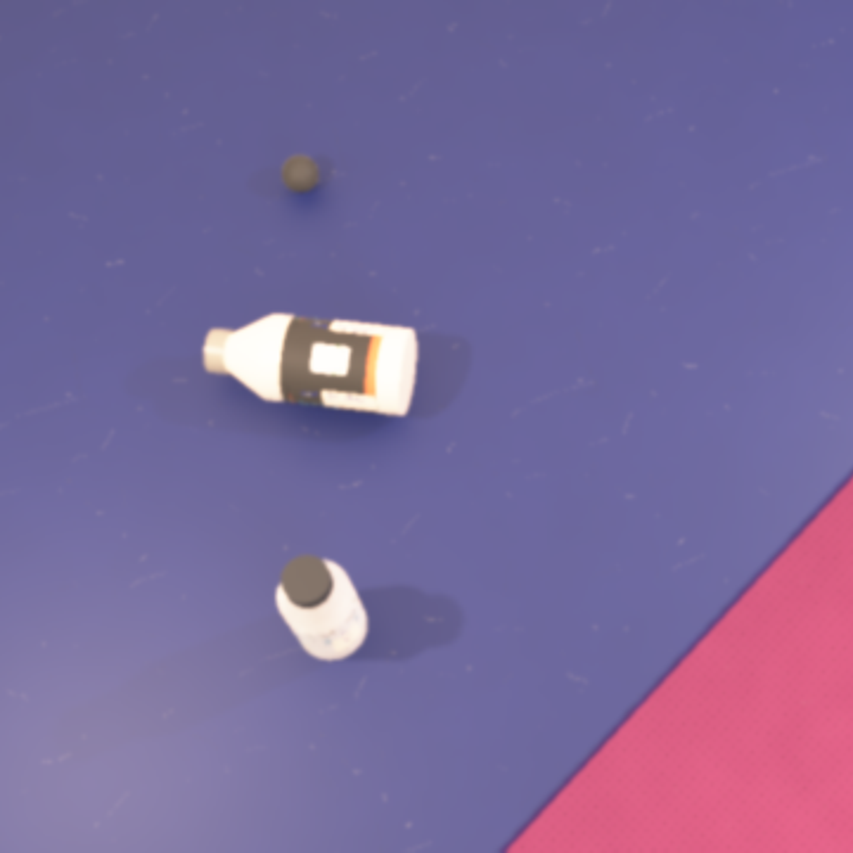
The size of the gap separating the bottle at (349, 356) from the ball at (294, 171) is 12 cm.
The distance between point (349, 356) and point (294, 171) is 18 cm.
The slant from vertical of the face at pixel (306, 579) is 90 degrees.
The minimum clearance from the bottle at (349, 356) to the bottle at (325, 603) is 12 cm.
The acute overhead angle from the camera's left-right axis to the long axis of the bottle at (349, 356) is 10 degrees.
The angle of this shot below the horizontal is 66 degrees.
